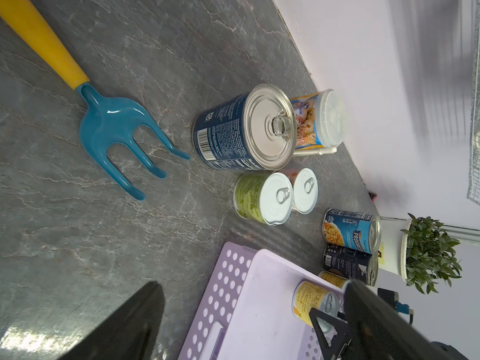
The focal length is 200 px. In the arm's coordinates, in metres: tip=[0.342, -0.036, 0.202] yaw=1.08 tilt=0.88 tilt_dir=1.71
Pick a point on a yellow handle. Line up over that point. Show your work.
Yellow handle: at (19, 13)
Where the gripper would land: (135, 225)
Offset right in the image ≈ -0.086 m
Offset up in the image ≈ 0.170 m
Image right, in the arm's axes = (cos(yaw), sin(yaw)) = (cos(1.08), sin(1.08)) = (0.471, 0.882)
Image up, in the arm's axes = (-sin(yaw), cos(yaw)) = (-0.882, 0.471)
Move = offset right × image right + offset up × image up = -0.086 × (0.471, 0.882) + 0.170 × (-0.882, 0.471) = (-0.190, 0.004) m
Goal = tip + move = (0.342, -0.036) + (-0.190, 0.004) = (0.152, -0.032) m
Distance to move = √((-0.190)² + 0.004²) = 0.190 m
Already lined up (within 0.02 m)? 0.190 ≥ 0.02, so no
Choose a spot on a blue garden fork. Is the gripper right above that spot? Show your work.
Blue garden fork: at (115, 115)
Where the gripper would land: (135, 225)
Offset right in the image ≈ -0.022 m
Offset up in the image ≈ 0.109 m
Image right, in the arm's axes = (cos(yaw), sin(yaw)) = (cos(1.08), sin(1.08)) = (0.471, 0.882)
Image up, in the arm's axes = (-sin(yaw), cos(yaw)) = (-0.882, 0.471)
Move = offset right × image right + offset up × image up = -0.022 × (0.471, 0.882) + 0.109 × (-0.882, 0.471) = (-0.106, 0.032) m
Goal = tip + move = (0.342, -0.036) + (-0.106, 0.032) = (0.236, -0.004) m
Distance to move = √((-0.106)² + 0.032²) = 0.111 m
Lined up (within 0.02 m)? 0.111 ≥ 0.02, so no
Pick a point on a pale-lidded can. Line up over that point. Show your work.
Pale-lidded can: at (262, 191)
Where the gripper would land: (135, 225)
Offset right in the image ≈ 0.141 m
Offset up in the image ≈ 0.032 m
Image right, in the arm's axes = (cos(yaw), sin(yaw)) = (cos(1.08), sin(1.08)) = (0.471, 0.882)
Image up, in the arm's axes = (-sin(yaw), cos(yaw)) = (-0.882, 0.471)
Move = offset right × image right + offset up × image up = 0.141 × (0.471, 0.882) + 0.032 × (-0.882, 0.471) = (0.038, 0.139) m
Goal = tip + move = (0.342, -0.036) + (0.038, 0.139) = (0.380, 0.103) m
Distance to move = √(0.038² + 0.139²) = 0.144 m
Already lined up (within 0.02 m)? 0.144 ≥ 0.02, so no
